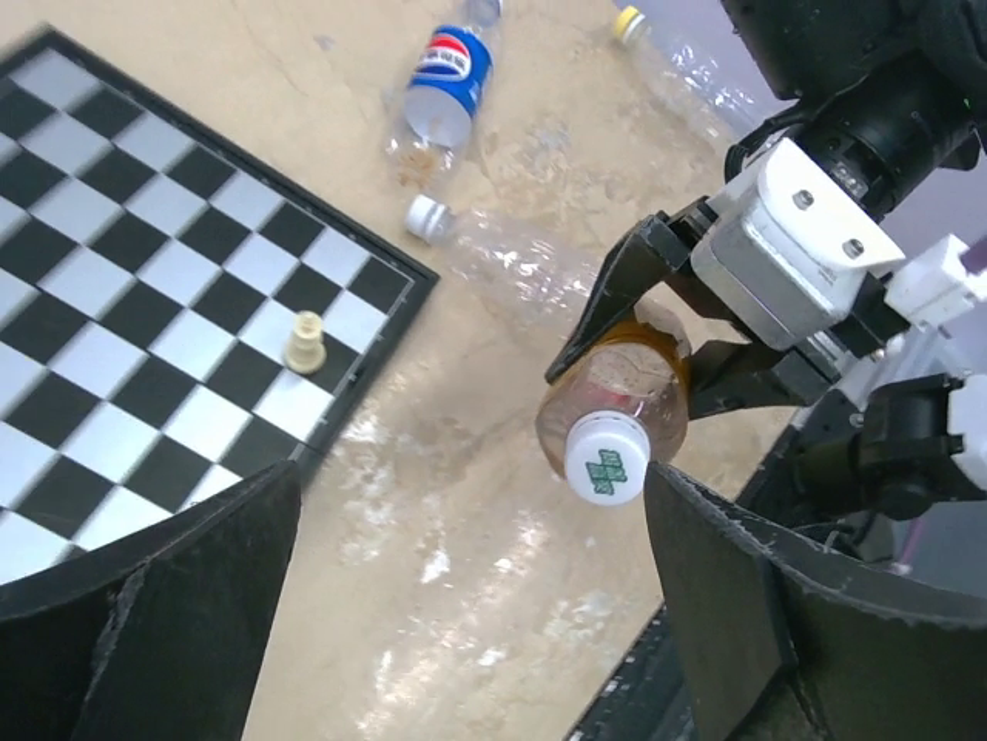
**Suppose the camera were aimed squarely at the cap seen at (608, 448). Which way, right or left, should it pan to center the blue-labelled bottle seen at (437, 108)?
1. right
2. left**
2. left

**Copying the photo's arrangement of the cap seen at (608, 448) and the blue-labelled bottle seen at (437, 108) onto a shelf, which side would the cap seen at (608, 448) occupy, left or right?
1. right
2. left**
1. right

